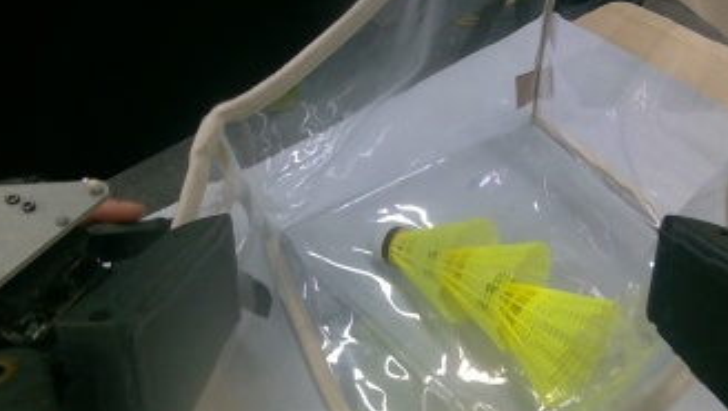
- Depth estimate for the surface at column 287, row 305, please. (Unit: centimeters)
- It's roughly 32.4cm from the lens.
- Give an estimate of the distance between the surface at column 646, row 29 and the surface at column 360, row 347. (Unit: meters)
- The distance is about 0.430m.
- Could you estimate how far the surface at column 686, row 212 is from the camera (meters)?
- Close to 0.292m.
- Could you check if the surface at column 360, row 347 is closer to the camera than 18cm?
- nope
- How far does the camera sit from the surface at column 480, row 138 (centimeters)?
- Close to 39.3cm.
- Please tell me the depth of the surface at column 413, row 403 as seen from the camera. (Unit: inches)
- 10.7in from the camera.
